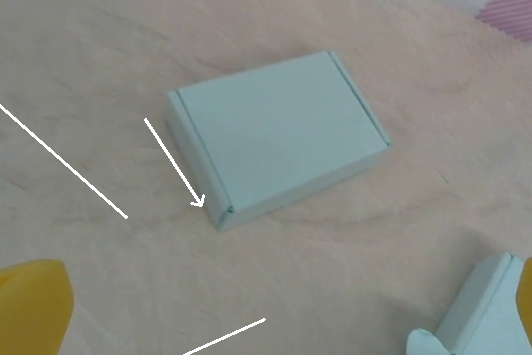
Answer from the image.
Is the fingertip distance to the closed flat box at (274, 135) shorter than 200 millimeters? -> no
